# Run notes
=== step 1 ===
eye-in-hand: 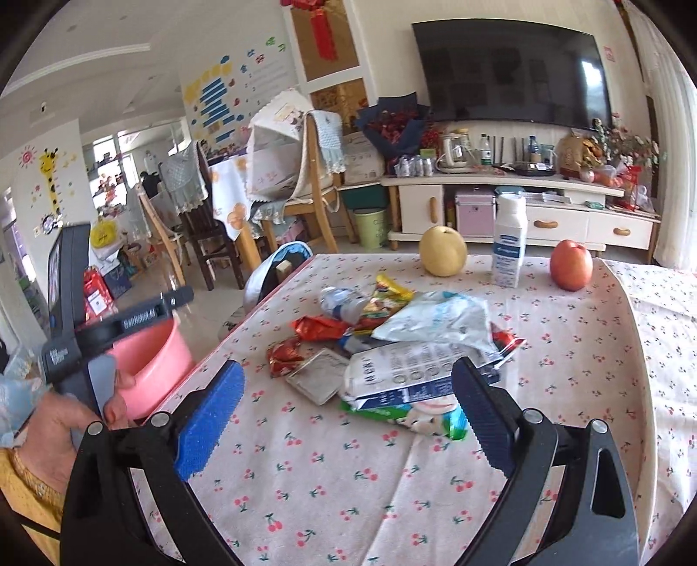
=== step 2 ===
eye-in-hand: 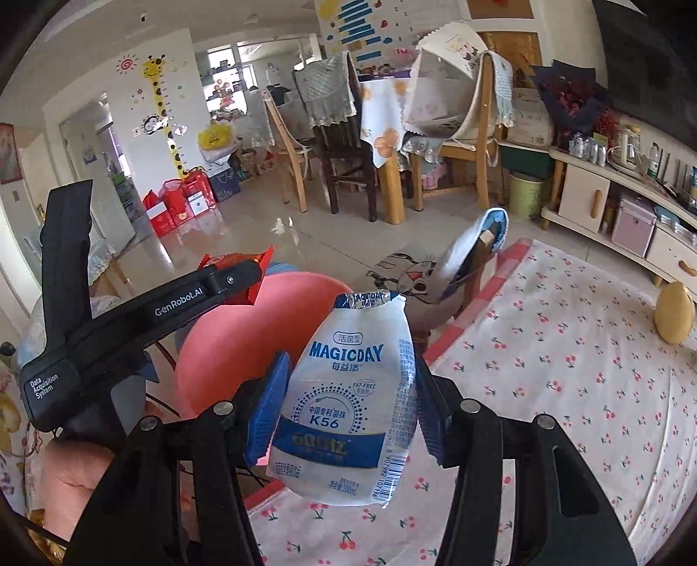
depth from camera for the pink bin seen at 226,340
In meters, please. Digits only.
0.315
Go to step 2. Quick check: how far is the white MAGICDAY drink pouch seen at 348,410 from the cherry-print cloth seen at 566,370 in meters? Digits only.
0.254
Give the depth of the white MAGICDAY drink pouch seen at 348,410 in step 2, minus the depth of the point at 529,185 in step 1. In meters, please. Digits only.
-0.999
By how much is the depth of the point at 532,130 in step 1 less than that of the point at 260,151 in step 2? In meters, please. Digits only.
1.969
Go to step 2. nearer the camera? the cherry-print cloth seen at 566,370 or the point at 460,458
point at 460,458
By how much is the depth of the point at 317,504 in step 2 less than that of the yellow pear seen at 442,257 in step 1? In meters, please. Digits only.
0.231
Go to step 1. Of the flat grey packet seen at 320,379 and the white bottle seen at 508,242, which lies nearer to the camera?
flat grey packet
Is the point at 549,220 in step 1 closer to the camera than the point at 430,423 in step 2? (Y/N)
N
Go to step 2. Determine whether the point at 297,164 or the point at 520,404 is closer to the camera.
point at 520,404
